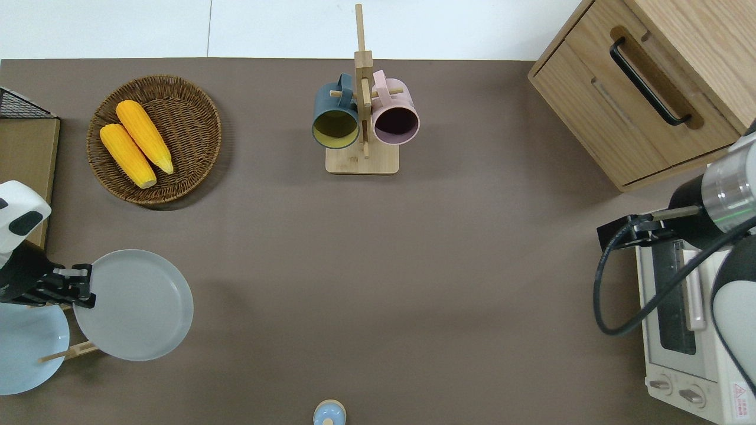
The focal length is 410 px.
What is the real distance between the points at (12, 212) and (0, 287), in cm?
9.2
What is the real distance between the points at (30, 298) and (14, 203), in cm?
15.6
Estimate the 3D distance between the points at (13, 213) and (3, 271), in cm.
7.0
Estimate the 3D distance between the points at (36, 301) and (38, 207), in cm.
17.1
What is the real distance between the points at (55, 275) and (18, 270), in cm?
4.8
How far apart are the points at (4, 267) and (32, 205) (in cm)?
7.7
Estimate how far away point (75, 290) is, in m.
0.573
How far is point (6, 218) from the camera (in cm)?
44.3
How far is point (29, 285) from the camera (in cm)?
49.0
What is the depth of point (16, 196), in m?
0.463
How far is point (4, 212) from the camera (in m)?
0.447
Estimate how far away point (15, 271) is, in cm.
46.9
